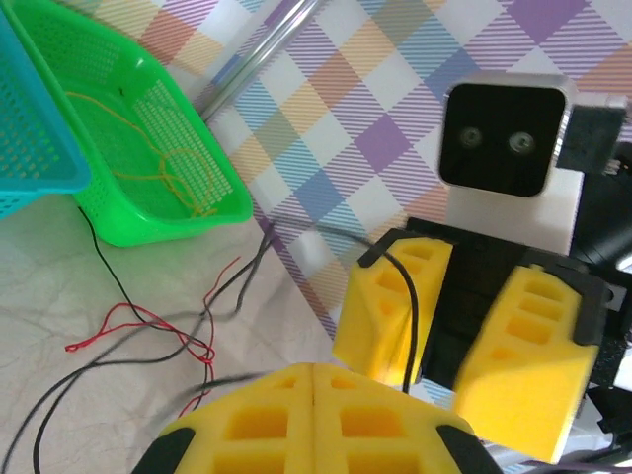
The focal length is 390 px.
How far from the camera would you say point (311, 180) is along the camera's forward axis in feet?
2.793

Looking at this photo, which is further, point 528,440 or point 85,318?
point 85,318

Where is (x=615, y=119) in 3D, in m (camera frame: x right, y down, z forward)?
(0.104, -0.040, 0.131)

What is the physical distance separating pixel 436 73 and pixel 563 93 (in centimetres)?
67.7

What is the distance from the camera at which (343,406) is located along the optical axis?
0.233 feet

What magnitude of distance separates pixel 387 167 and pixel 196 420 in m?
0.759

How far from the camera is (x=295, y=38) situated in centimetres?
84.4

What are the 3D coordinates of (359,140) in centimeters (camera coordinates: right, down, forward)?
(10.3, -20.2, 80.3)

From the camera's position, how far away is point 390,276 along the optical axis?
5.08 inches

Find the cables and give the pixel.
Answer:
(414, 326)

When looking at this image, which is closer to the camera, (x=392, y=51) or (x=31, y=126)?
(x=31, y=126)

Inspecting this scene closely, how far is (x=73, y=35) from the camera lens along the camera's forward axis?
55.6 centimetres

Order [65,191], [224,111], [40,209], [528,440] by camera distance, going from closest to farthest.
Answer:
1. [528,440]
2. [65,191]
3. [40,209]
4. [224,111]

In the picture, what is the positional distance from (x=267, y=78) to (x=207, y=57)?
0.452ft

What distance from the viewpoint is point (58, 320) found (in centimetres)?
37.6

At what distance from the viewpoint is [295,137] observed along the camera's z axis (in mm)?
861

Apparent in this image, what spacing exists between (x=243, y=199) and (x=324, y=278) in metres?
0.308

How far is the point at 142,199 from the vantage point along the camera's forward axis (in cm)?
57.2
